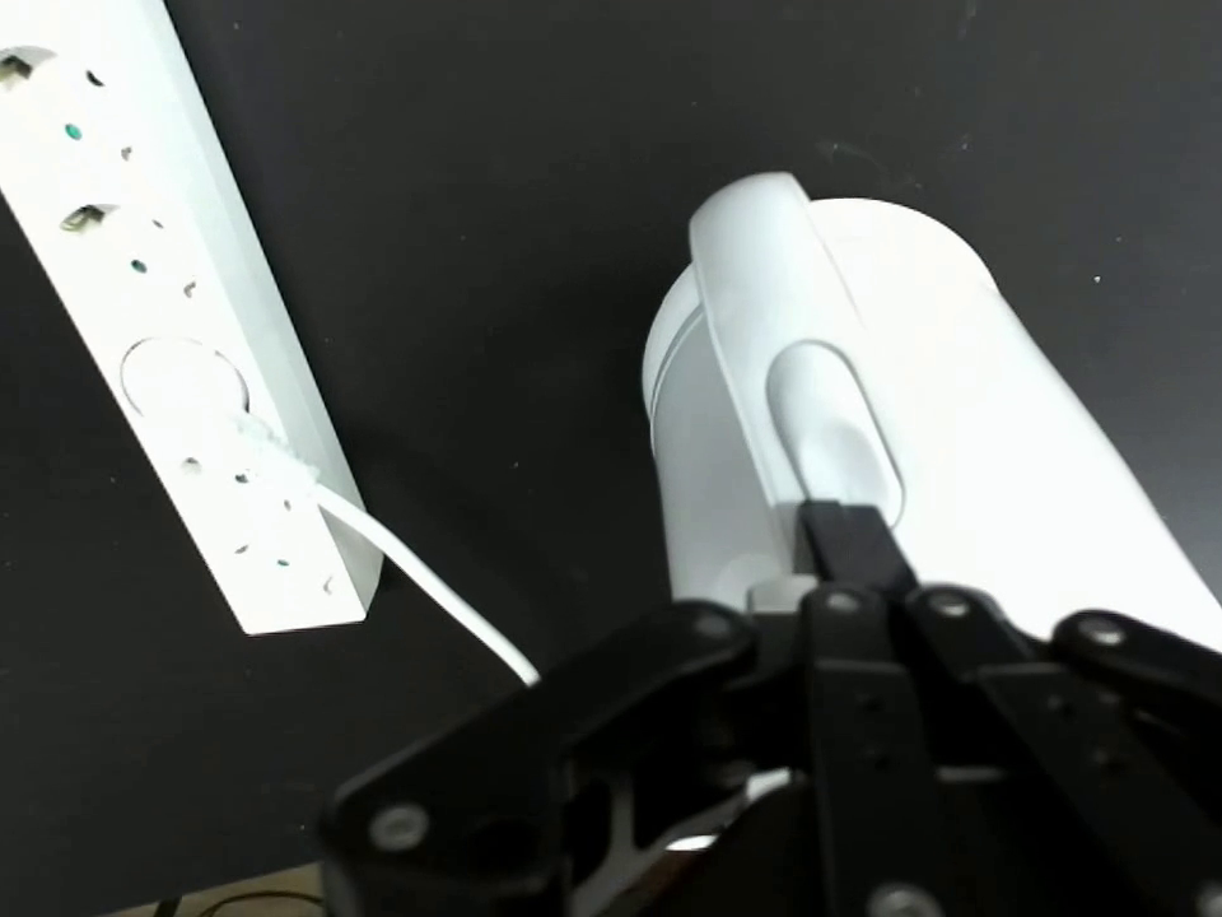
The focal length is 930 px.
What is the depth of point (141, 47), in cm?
26.0
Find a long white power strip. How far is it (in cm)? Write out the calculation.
Location: (63, 71)
Endpoints: (81, 335), (256, 239)
Span in the image = √((256 - 81)² + (335 - 239)²) = 200 px
Real span ≈ 6.0 cm
Distance = focal length · real span / span in the image = 930 · 6.0 / 200 = 27.9 cm
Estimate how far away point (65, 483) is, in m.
0.365
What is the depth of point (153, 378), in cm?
29.7
